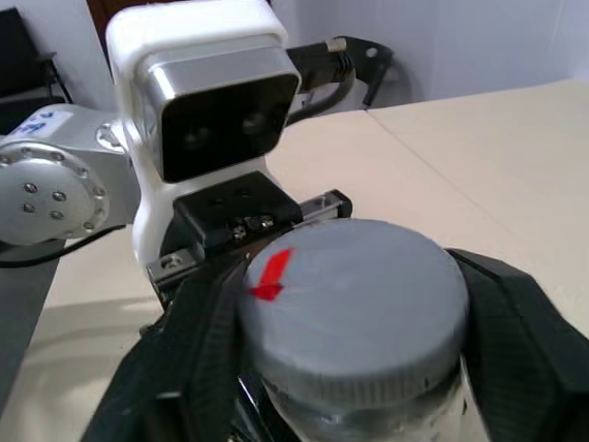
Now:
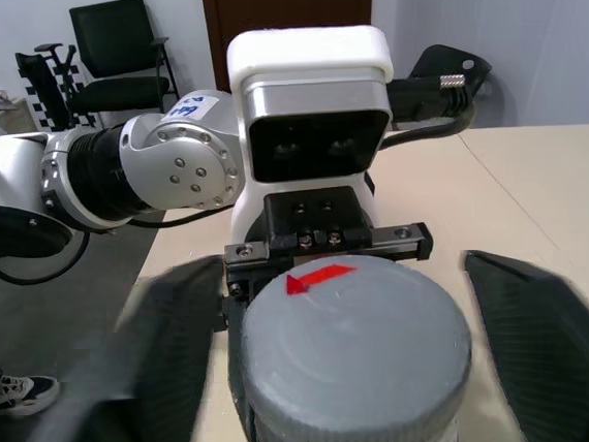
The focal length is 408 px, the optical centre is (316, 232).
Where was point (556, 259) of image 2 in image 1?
[478, 224]
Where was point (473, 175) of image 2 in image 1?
[389, 153]
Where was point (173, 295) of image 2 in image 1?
on the gripper
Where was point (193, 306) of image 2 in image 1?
on the gripper
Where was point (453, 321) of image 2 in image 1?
moved
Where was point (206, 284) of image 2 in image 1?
on the gripper
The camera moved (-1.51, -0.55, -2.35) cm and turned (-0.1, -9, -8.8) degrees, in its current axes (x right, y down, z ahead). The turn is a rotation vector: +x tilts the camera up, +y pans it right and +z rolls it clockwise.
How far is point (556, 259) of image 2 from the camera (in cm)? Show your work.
Same point in image 1: (478, 224)
Lens distortion: small
Corrected for the turn = (478, 224) rotated by (0.1, 9, 8.8) degrees = (557, 255)
Shift in y = 255 − 259 = -4 px, too small to triangulate
Estimated depth ≈ 36.7 cm
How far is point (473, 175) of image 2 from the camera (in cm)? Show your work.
Same point in image 1: (389, 153)
Lens distortion: small
Corrected for the turn = (389, 153) rotated by (0.1, 9, 8.8) degrees = (469, 166)
Shift in y = 166 − 175 = -9 px, too small to triangulate
Estimated depth ≈ 49.9 cm
